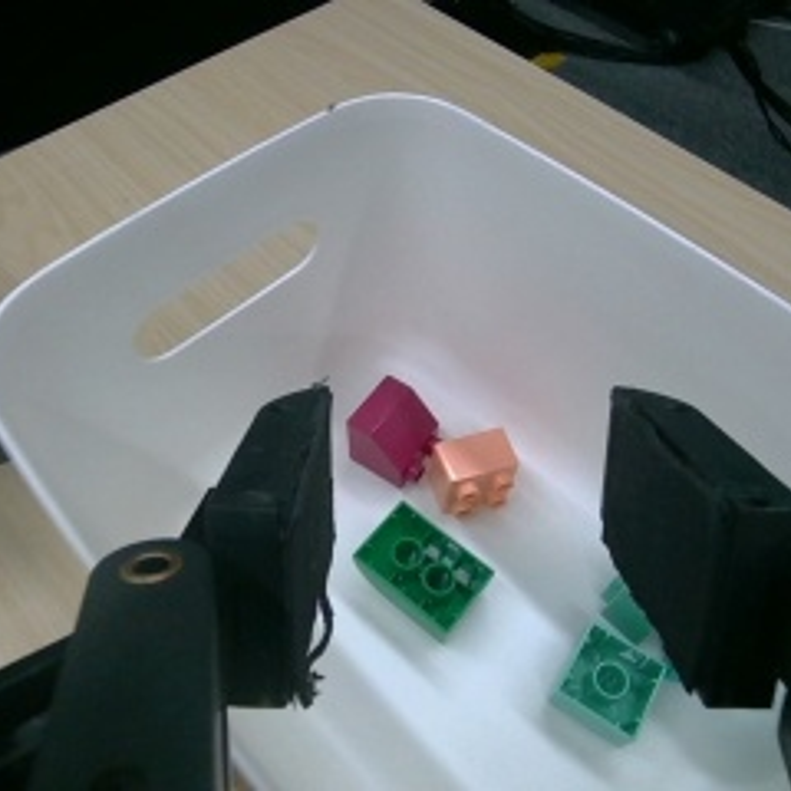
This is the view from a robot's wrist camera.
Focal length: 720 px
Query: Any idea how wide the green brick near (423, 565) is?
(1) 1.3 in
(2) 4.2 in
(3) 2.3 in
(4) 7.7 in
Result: 1
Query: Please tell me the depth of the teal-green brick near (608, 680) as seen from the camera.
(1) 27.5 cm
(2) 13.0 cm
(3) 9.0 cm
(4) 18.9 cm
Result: 1
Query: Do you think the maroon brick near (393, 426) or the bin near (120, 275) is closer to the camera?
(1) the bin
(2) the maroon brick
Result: 1
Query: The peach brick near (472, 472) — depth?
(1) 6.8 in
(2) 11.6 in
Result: 2
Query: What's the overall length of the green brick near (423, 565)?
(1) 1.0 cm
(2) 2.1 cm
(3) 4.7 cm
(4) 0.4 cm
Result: 3
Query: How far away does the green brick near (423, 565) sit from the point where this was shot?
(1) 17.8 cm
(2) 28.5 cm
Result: 2
